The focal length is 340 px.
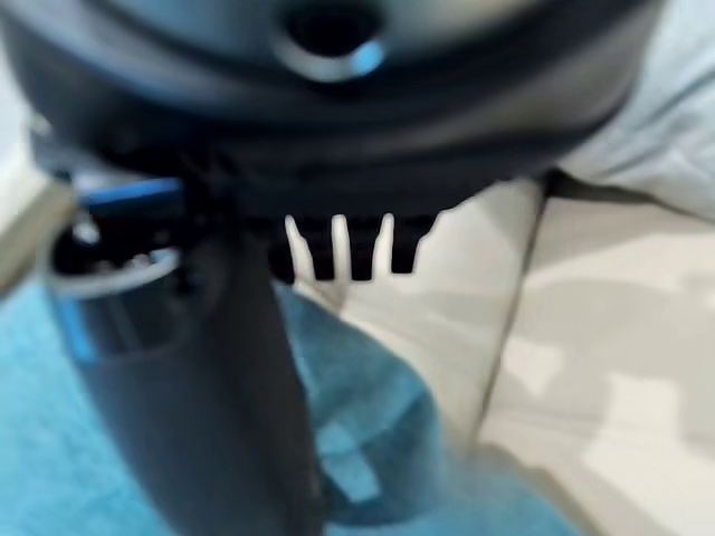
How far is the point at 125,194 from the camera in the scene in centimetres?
5.0

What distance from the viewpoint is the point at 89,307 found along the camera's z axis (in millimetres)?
48

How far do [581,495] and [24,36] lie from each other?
0.331 metres

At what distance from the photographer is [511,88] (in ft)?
0.150

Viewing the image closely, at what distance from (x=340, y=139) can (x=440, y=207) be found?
0.091 feet

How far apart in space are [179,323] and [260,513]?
4.7cm

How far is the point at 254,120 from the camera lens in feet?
0.148

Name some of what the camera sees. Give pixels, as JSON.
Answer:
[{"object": "blue fabric", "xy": [369, 457]}]

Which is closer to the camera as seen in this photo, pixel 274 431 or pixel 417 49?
pixel 417 49

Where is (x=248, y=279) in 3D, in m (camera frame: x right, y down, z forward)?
(-0.020, 0.000, 0.062)

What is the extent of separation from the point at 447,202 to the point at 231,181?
40 mm

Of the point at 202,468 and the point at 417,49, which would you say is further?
the point at 202,468

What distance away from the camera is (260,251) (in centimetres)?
6.6

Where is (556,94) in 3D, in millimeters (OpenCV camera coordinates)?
(29, -26, 48)

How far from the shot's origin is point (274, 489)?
0.233ft

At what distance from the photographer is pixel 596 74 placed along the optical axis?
0.048 m

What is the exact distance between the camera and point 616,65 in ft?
0.158
